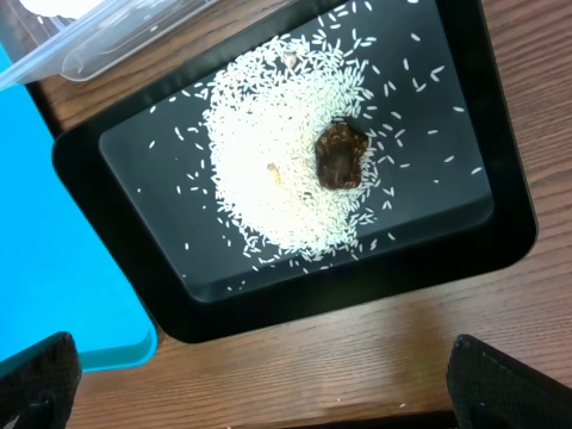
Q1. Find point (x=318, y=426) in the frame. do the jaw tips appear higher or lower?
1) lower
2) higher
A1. 2

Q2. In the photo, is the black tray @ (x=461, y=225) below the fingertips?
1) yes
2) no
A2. 2

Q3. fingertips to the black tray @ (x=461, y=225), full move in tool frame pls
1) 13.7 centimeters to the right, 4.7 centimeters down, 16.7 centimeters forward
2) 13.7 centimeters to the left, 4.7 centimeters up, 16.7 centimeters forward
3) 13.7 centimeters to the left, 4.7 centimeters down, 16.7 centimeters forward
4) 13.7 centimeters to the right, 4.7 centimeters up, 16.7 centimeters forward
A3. 1

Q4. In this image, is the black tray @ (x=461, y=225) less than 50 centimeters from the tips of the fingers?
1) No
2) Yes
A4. 2

